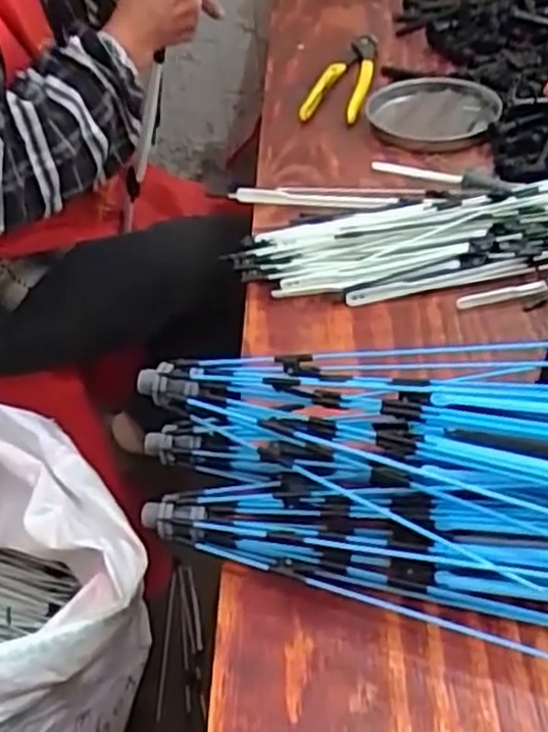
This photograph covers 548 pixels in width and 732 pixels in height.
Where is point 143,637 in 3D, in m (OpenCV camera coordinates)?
(-0.135, 0.282, 0.851)

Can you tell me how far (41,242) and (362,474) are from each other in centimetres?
61.5

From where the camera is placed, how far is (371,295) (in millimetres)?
598

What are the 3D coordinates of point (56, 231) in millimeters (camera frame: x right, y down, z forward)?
(-242, -151, 910)

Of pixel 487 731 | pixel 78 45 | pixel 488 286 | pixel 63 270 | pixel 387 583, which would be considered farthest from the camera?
pixel 63 270

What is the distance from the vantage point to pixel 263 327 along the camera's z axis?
0.61 m

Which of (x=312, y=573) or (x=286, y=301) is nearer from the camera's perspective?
(x=312, y=573)

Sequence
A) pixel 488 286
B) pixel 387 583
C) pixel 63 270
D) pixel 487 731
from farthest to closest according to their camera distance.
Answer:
pixel 63 270
pixel 488 286
pixel 387 583
pixel 487 731

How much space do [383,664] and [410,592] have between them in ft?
0.12

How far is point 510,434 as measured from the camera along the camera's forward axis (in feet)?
1.28

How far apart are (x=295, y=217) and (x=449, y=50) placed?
1.189 ft

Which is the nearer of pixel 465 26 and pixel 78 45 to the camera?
pixel 78 45

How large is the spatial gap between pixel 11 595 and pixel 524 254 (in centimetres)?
72.5

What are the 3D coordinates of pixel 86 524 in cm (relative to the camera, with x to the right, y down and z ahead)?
(-18.8, 15.8, 82.2)

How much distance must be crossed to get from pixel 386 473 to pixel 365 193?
0.36 meters

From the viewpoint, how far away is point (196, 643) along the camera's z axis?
3.938ft

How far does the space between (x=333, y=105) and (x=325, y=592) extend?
1.951 feet

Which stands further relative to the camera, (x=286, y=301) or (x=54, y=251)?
(x=54, y=251)

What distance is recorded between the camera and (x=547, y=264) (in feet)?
1.97

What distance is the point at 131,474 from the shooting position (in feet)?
3.92

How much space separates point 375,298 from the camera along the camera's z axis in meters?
0.60

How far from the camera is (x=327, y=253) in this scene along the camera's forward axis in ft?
1.99

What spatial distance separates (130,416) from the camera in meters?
1.11
